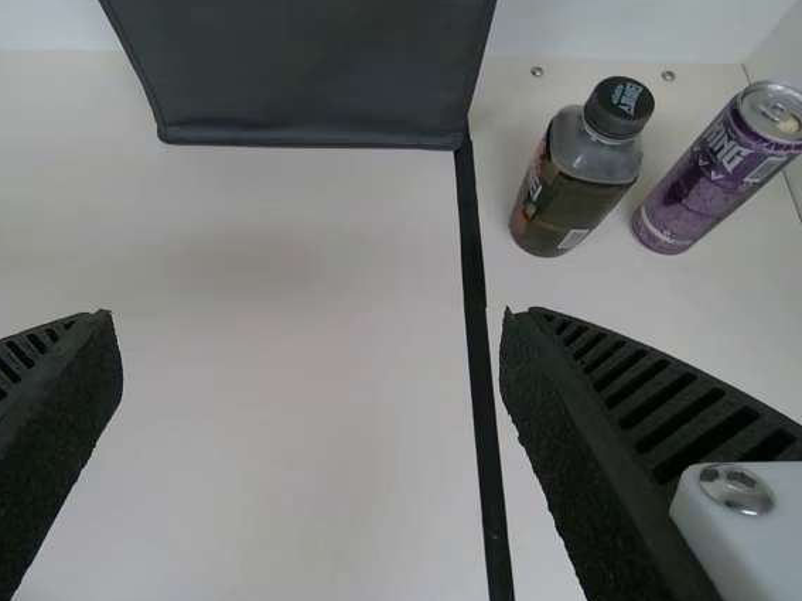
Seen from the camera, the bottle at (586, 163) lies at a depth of 379 mm.
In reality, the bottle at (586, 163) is 69 mm wide.
